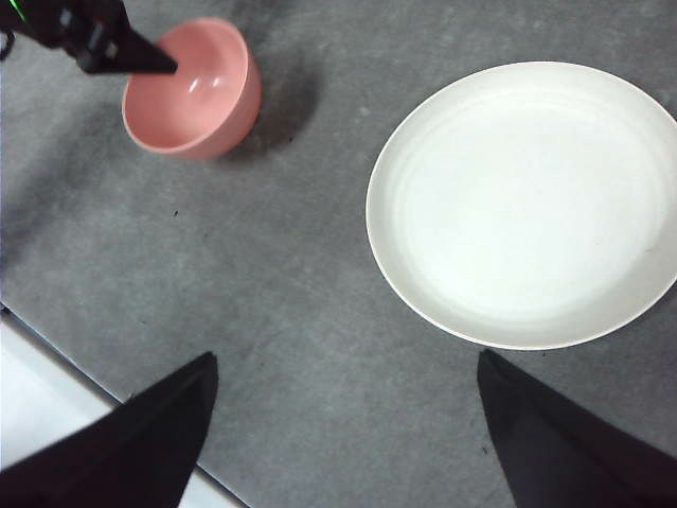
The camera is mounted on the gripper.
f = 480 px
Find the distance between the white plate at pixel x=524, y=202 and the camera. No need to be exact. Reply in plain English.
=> Somewhere near 32 centimetres.
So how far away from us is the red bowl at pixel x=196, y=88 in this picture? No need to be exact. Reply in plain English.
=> 44 centimetres or so.
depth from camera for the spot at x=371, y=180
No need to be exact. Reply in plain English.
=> Its depth is about 35 centimetres.
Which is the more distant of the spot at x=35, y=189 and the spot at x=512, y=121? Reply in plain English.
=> The spot at x=35, y=189 lies farther out.
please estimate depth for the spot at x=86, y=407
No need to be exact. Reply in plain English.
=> Maybe 39 centimetres.
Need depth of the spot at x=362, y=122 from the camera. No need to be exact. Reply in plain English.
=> I'd say 40 centimetres.
